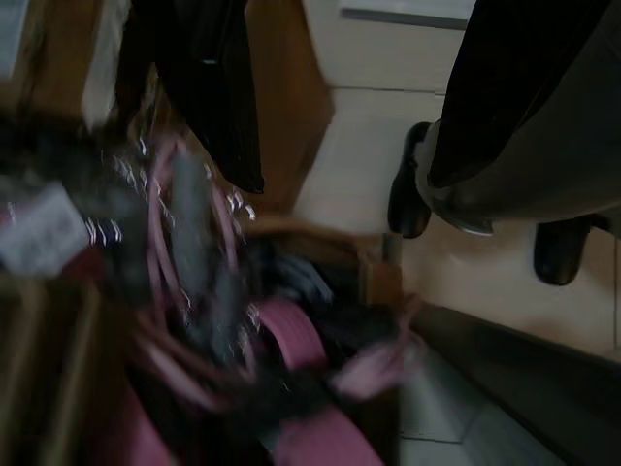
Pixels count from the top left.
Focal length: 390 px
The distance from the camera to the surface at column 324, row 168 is 66.2 cm.
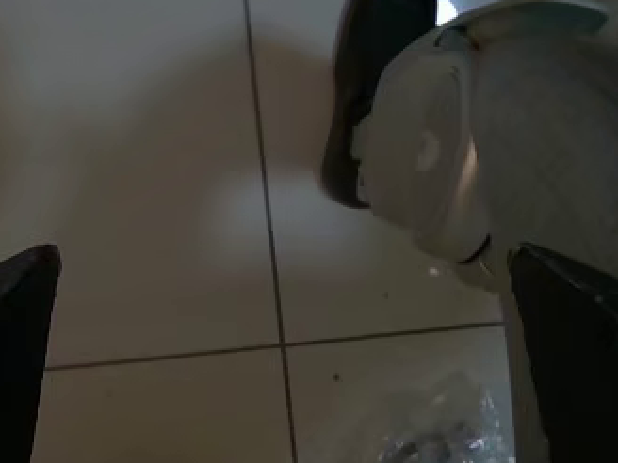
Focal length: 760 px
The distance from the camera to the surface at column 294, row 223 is 61.8 cm.
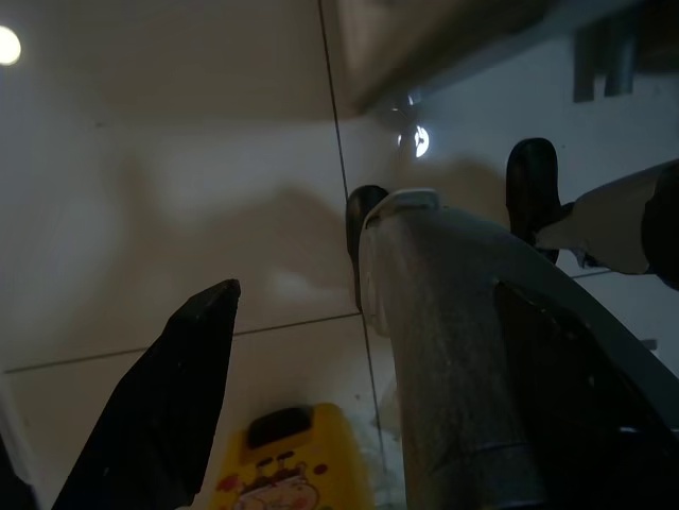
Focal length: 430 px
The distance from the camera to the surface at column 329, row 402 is 65.8 cm.
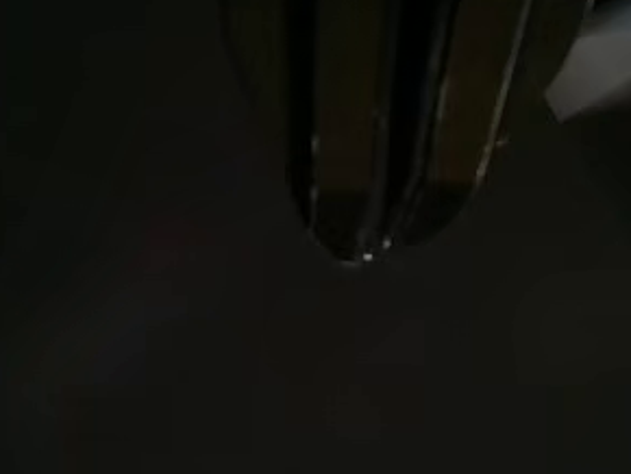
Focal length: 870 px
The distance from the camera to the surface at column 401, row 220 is 9.2 cm.
